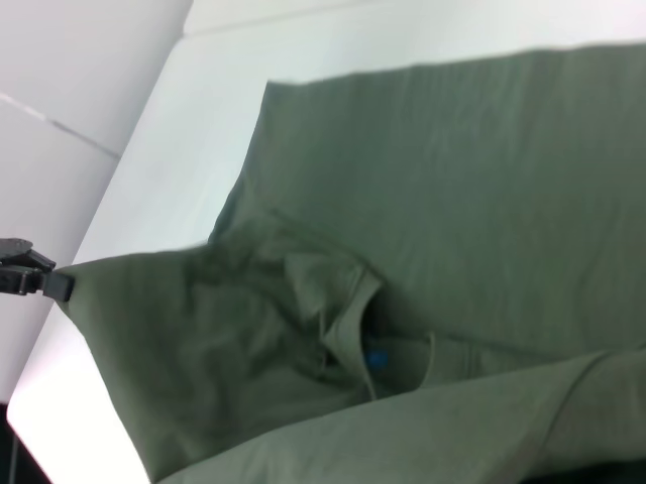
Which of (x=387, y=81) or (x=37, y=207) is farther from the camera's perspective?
(x=37, y=207)

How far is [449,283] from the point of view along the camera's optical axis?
42.3 centimetres

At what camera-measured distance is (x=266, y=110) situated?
0.681 m

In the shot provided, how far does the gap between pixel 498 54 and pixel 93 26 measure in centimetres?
67.0

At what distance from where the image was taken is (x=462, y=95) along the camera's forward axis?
480mm

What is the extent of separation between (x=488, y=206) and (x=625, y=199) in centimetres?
9.0

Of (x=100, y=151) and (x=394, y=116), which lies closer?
(x=394, y=116)

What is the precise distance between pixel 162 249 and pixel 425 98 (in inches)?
14.83

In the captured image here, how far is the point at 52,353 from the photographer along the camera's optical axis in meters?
0.832

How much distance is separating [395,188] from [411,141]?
0.136 ft

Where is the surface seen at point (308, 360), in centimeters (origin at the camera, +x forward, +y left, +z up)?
(47.5, 1.6, -9.1)

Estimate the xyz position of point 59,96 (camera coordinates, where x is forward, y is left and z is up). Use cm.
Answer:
(90.7, 39.6, 21.8)

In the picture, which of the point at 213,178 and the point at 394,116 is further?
the point at 213,178

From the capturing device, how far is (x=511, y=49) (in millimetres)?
466

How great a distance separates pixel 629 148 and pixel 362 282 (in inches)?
8.12

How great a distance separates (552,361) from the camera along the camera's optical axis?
352 mm

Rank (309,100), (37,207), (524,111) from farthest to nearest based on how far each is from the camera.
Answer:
(37,207) → (309,100) → (524,111)

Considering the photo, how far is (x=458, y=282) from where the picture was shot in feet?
1.373

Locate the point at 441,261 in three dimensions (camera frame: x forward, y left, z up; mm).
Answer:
(435, -80, -12)

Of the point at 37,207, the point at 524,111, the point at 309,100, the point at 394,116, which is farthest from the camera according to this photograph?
the point at 37,207

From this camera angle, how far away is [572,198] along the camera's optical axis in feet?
1.249

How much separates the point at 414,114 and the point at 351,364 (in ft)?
0.699

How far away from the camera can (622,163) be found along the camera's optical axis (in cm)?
36.8
